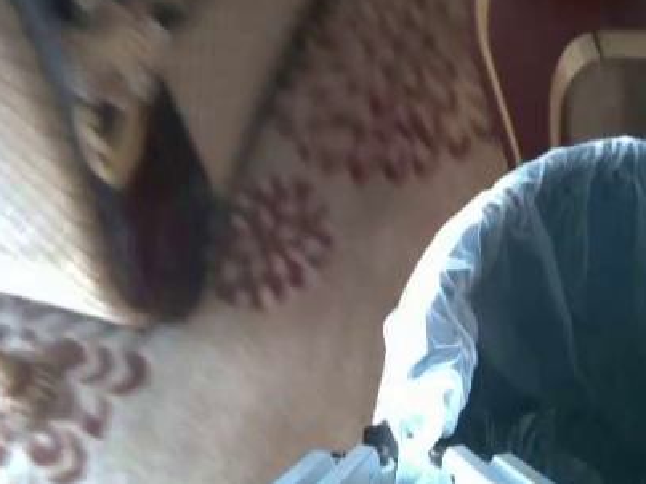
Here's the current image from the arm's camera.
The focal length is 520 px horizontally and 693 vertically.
> Give the depth of the point at (403, 16) relative to the camera.
44.4 inches
> Which sits further from the lens, the point at (66, 343) or the point at (225, 419)?
the point at (66, 343)
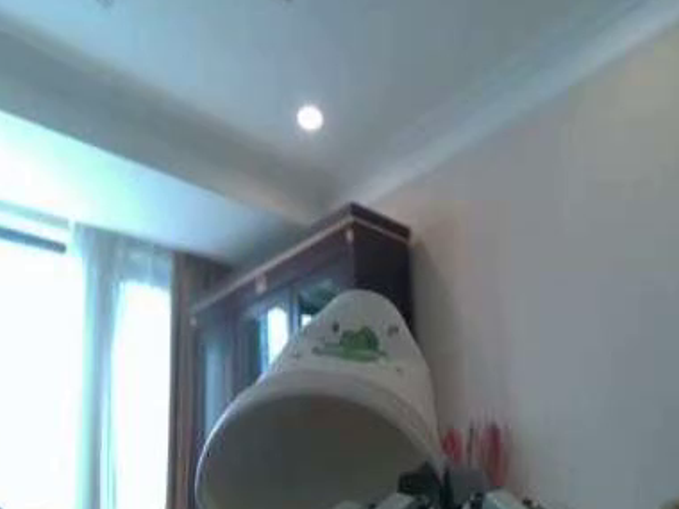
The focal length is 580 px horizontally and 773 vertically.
> Give the depth of the point at (531, 172) relative to the camera.
103.2 inches
> Which sits further from the lens, the point at (608, 445) or the point at (270, 304)?
the point at (270, 304)
